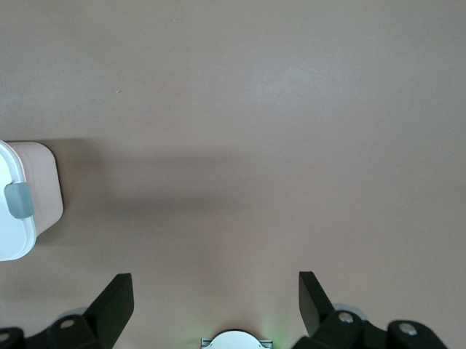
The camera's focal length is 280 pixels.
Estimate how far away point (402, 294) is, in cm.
67.9
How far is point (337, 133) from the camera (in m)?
0.60
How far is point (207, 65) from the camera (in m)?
0.58
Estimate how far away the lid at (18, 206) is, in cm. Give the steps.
Physical size: about 19.6 cm
Opposite edges: (18, 155), (18, 258)
Apparent size = 258 - 155 = 103 px
Depth = focal length * physical size / apparent size = 280 * 19.6 / 103 = 53.3 cm
